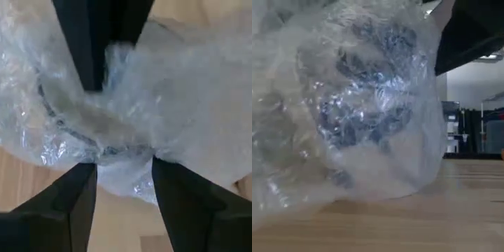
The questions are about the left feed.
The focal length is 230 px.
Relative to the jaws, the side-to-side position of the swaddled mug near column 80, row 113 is 0.9 in left.
